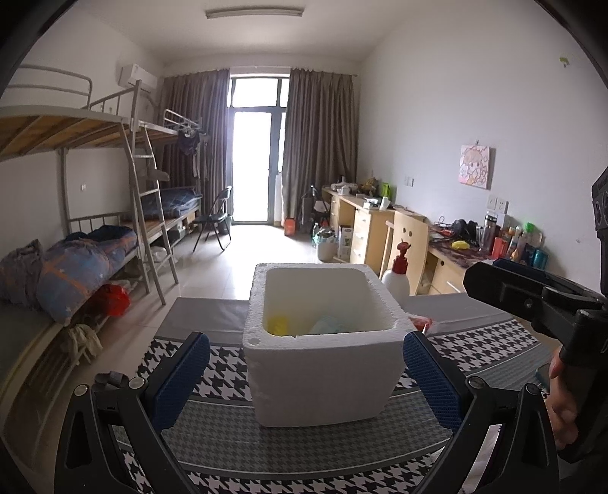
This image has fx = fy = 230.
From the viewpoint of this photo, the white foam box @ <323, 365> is 0.2 m away.
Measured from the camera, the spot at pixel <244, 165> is 3.5 m away.
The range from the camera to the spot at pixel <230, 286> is 2.0 m.
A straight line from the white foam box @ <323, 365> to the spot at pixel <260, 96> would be 4.1 m long.
